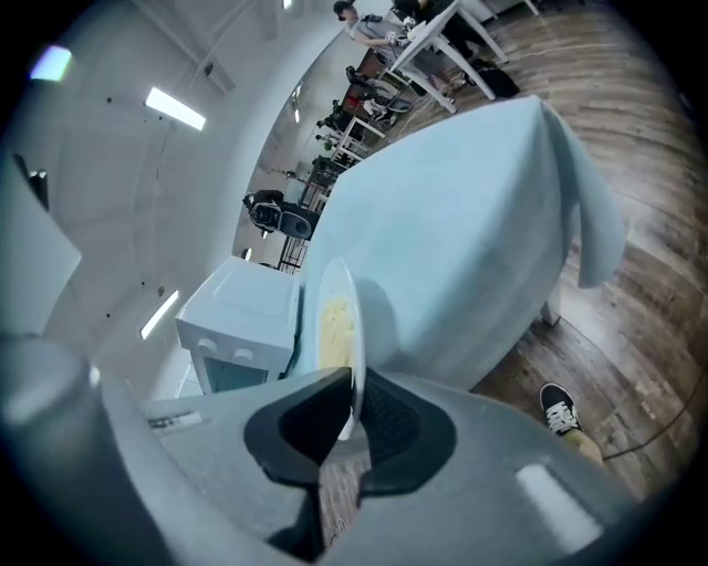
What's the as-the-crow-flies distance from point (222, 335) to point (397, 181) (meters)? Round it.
0.36
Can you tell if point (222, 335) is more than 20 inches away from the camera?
no
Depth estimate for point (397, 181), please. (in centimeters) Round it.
16
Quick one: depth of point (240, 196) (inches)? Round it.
109
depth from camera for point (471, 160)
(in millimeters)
77
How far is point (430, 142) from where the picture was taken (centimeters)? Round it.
12
